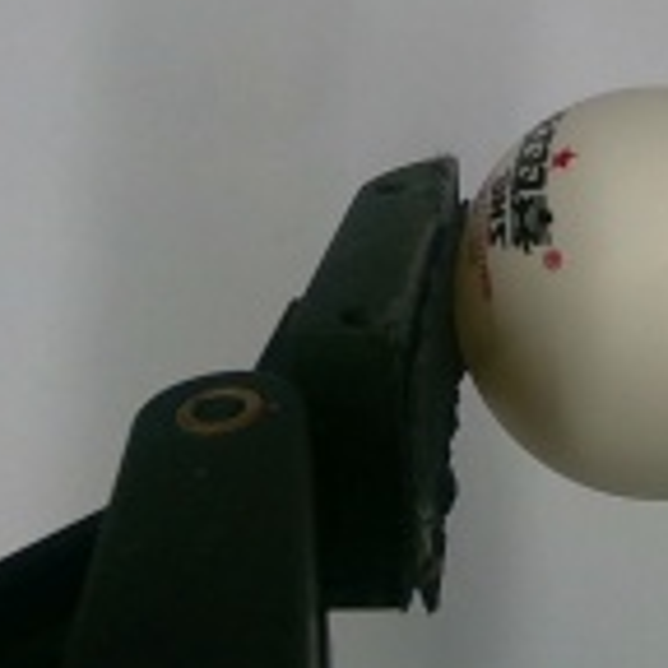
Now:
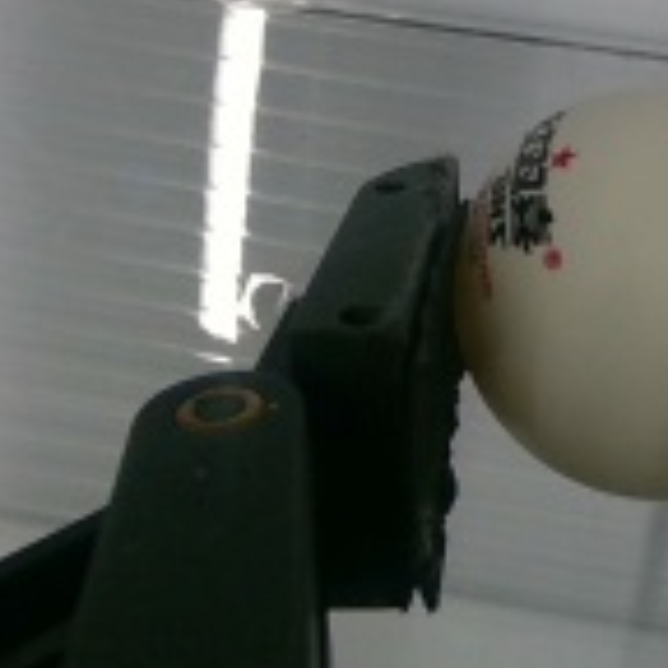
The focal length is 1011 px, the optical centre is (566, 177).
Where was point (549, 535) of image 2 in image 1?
out of view
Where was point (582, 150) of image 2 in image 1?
moved
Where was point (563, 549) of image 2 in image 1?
out of view
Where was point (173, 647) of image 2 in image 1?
on the gripper
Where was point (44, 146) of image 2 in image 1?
out of view
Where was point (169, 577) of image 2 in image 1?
on the gripper
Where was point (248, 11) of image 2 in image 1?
out of view
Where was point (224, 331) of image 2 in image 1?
out of view
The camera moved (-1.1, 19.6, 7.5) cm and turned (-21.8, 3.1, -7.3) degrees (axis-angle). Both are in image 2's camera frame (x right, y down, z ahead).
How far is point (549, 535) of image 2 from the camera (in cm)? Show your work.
Match in image 1: out of view, so can't triangulate
Depth by eye ≈ 26.5 cm
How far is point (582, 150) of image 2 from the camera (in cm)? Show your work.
Match in image 1: it moved, so can't triangulate
Depth by eye ≈ 8.6 cm
